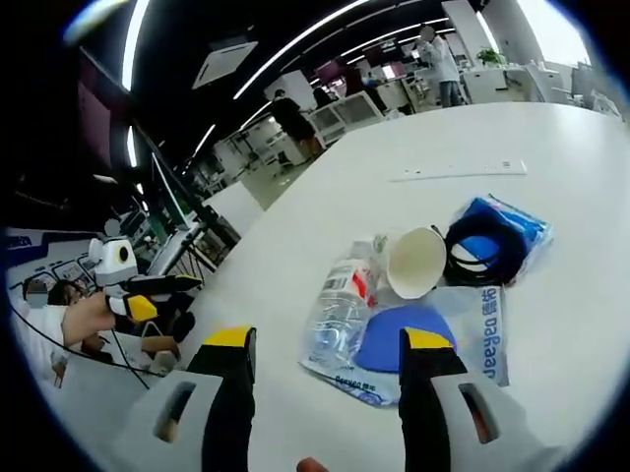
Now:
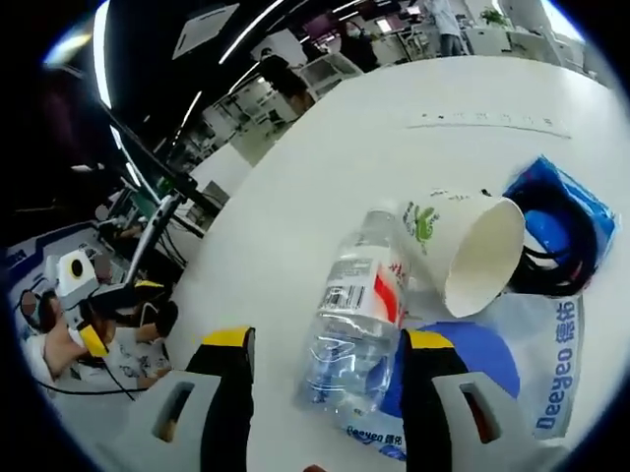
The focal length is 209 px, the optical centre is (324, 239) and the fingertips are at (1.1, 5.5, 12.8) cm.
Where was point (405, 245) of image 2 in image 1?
[373, 259]
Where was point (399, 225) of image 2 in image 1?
[371, 248]
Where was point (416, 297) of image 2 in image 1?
[383, 291]
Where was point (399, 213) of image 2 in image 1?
[372, 241]
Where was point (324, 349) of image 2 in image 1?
[321, 324]
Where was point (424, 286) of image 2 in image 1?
[385, 283]
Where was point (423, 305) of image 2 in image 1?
[387, 295]
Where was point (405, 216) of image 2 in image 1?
[374, 242]
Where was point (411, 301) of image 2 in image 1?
[379, 295]
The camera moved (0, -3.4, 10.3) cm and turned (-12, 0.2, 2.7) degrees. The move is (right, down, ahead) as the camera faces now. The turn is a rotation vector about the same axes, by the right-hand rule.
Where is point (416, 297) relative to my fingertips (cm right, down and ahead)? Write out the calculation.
In image 1: (383, 291)
Lens distortion: small
Corrected for the turn = (383, 291) rotated by (12, -0.2, -2.7) degrees = (382, 243)
Disparity in y = 243 - 297 = -54 px
Pixels from centre = 243 - 239 = 4 px
Depth = (focal length * move down - pixels from centre * move ahead) / disparity = (209 * (-3.4) - 4 * 10.3) / (-54) = (-710.6 - 41.2) / (-54) = -751.8 / (-54) = 13.9 cm
Right of the camera ~ 6.8 cm
Down from the camera ~ 4.2 cm
Offset = (right, down, depth) - fingertips = (6.8, 4.2, 13.9) - (1.1, 5.5, 12.8) = (5.7, -1.3, 1.1) cm
Between the fingers? no
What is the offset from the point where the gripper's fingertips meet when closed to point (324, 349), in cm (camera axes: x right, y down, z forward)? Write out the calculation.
In image 1: (321, 324)
Lens distortion: small
Corrected for the turn = (321, 324) rotated by (12, -0.2, -2.7) degrees = (323, 276)
Disparity in y = 276 - 349 = -73 px
Pixels from centre = 276 - 239 = 37 px
Depth = (focal length * move down - pixels from centre * move ahead) / disparity = (209 * (-3.4) - 37 * 10.3) / (-73) = (-710.6 - 381.1) / (-73) = -1091.7 / (-73) = 15.0 cm
Right of the camera ~ 0.0 cm
Down from the camera ~ 8.8 cm
Offset = (right, down, depth) - fingertips = (0.0, 8.8, 15.0) - (1.1, 5.5, 12.8) = (-1.1, 3.3, 2.2) cm
Between the fingers? no
